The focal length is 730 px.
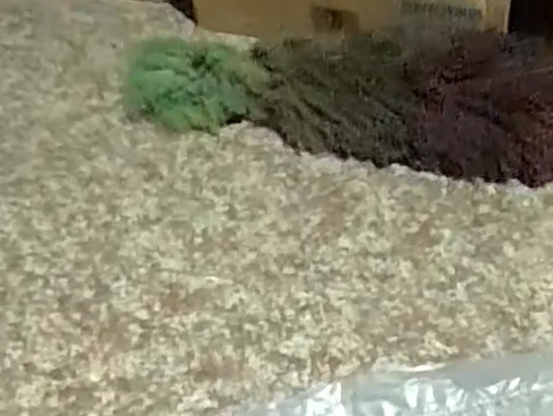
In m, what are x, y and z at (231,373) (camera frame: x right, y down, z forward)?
(-0.028, 0.107, 0.479)

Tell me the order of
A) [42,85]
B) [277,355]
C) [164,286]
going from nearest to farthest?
[277,355] < [164,286] < [42,85]

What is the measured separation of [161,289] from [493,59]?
0.31 m

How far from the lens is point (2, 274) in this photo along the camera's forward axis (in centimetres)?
56.3

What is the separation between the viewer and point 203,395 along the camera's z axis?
473 mm

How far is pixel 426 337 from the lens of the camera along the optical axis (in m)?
0.48

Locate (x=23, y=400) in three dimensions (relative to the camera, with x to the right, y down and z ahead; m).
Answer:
(-0.161, 0.123, 0.488)

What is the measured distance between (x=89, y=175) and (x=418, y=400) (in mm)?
340

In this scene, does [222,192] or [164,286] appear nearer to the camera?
[164,286]

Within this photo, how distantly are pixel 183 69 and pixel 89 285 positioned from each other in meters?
0.21

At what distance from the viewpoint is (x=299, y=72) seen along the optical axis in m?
0.59

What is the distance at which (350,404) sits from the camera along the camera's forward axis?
436mm

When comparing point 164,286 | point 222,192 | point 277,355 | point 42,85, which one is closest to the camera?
point 277,355

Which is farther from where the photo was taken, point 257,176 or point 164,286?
point 257,176

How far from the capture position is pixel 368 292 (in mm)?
508

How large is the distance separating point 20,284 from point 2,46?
0.33 metres

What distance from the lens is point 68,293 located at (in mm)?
541

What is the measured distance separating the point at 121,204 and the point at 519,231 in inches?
12.31

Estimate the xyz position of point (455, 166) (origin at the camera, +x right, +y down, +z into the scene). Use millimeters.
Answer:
(142, -33, 567)

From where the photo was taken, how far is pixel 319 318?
19.66 inches

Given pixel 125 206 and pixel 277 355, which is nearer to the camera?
pixel 277 355

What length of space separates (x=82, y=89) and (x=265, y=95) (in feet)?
0.65

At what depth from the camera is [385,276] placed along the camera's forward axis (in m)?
0.51
